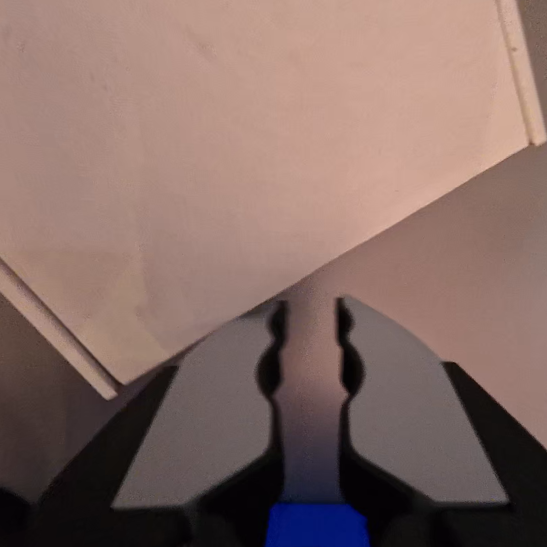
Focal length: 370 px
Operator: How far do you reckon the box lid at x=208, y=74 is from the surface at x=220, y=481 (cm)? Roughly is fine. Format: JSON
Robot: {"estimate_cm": 9}
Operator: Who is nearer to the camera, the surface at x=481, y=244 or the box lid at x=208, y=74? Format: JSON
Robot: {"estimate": "box lid at x=208, y=74"}
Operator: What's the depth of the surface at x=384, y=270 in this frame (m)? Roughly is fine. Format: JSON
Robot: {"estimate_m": 0.17}
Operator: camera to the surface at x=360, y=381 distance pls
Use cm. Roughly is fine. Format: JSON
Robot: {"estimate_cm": 9}
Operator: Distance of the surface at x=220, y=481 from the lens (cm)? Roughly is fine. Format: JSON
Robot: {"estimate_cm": 6}
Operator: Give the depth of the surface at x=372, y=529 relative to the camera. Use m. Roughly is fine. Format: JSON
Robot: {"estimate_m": 0.18}
